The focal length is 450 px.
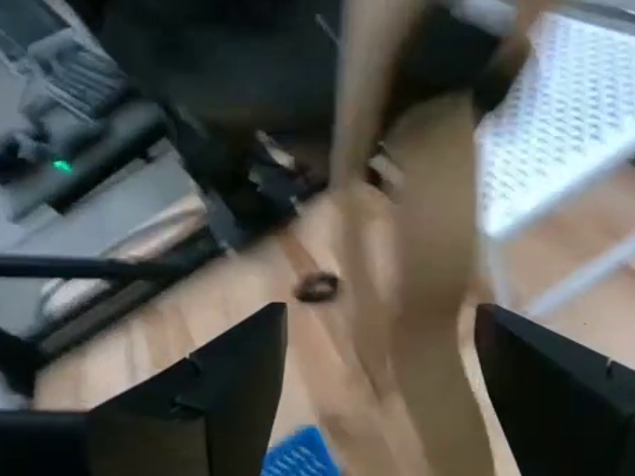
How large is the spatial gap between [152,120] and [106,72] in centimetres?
29.8

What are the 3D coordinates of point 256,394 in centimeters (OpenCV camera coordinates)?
(-1.1, 2.8, 8.0)

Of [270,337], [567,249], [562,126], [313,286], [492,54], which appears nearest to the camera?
[492,54]

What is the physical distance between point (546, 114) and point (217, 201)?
44.3 centimetres

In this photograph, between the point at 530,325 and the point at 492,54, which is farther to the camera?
the point at 530,325

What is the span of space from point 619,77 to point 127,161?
0.808 m

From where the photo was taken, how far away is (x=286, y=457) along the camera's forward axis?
35.3 centimetres

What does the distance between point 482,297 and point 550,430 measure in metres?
0.371

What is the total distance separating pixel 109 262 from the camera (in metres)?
0.574

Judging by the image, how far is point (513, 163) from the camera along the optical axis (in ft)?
1.075

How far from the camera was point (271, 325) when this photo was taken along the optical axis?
90mm

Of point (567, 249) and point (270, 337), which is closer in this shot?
point (270, 337)

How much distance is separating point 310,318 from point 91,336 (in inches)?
12.98

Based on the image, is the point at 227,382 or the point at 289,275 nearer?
the point at 227,382

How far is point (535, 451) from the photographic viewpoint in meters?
0.077

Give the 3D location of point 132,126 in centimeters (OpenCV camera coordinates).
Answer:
(-35.0, -21.0, 87.5)

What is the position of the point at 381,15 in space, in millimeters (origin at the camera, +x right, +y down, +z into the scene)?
(10, -34, 69)

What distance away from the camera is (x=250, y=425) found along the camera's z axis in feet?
0.253

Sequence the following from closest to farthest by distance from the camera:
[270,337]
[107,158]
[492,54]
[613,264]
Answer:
1. [492,54]
2. [270,337]
3. [613,264]
4. [107,158]

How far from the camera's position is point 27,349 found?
608 millimetres

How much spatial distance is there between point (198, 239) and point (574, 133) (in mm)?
485

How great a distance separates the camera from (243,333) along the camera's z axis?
3.35 inches

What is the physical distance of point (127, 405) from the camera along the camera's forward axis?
5.9 cm
